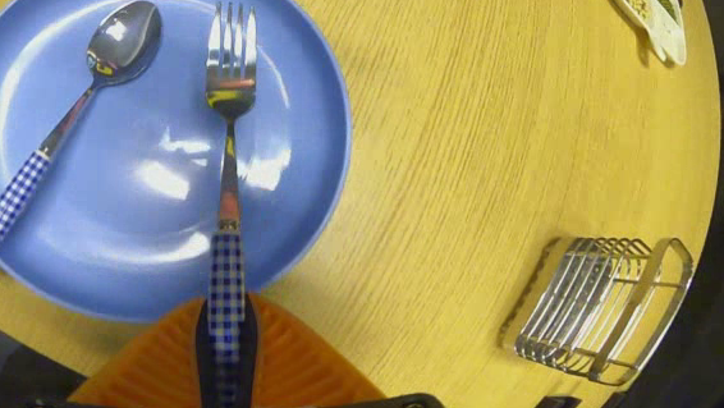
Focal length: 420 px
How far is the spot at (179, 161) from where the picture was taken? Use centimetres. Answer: It's about 19.1 centimetres away.
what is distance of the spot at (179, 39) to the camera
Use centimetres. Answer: About 18.8 centimetres from the camera.
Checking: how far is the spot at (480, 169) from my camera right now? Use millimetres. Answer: Roughly 260 millimetres.
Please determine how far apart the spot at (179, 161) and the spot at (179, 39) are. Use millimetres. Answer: The distance is about 76 millimetres.
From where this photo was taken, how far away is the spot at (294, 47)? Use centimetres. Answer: Around 20.3 centimetres.
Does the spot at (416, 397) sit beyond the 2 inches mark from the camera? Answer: Yes.
